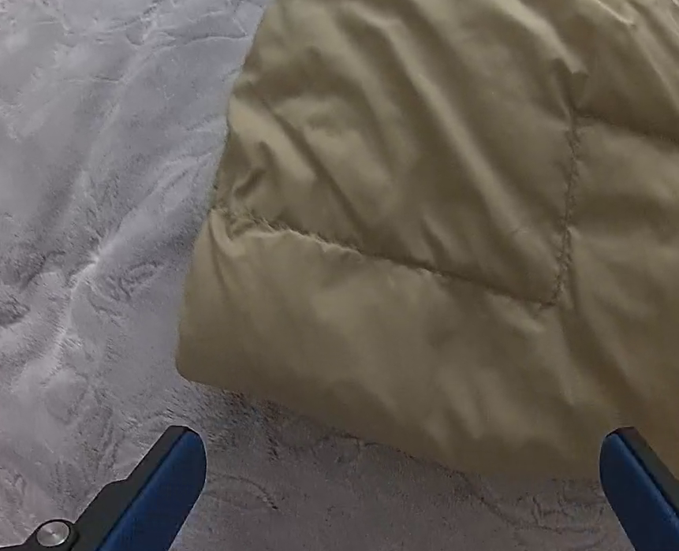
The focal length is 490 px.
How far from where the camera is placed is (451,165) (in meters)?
0.12

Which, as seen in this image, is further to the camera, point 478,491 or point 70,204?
point 70,204

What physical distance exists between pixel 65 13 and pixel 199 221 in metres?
0.19

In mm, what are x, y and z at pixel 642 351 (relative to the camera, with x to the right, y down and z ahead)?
(78, 19, 108)

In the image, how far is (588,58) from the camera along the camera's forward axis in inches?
4.50

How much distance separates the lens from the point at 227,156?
5.86 inches

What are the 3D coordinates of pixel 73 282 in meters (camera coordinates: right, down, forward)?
(-0.113, 0.002, 0.185)

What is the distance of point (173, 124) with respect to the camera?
200 millimetres

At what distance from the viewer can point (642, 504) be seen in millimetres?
75

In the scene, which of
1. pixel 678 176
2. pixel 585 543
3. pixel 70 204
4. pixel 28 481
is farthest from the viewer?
pixel 70 204

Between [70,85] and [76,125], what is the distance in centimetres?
3.1

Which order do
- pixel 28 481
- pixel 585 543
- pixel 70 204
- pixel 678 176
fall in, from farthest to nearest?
pixel 70 204 → pixel 28 481 → pixel 585 543 → pixel 678 176

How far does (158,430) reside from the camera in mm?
161

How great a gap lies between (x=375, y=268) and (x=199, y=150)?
0.11 m

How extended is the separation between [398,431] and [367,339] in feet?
0.09

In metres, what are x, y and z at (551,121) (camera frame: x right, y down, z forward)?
(0.056, -0.042, 0.118)

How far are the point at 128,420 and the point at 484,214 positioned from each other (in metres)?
0.14

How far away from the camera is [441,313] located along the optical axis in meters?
0.13

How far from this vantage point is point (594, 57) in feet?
0.37

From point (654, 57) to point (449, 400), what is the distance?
0.371 ft

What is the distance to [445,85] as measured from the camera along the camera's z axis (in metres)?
0.13

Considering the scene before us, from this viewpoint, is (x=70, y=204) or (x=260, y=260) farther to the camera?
(x=70, y=204)

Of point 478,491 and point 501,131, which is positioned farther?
point 478,491
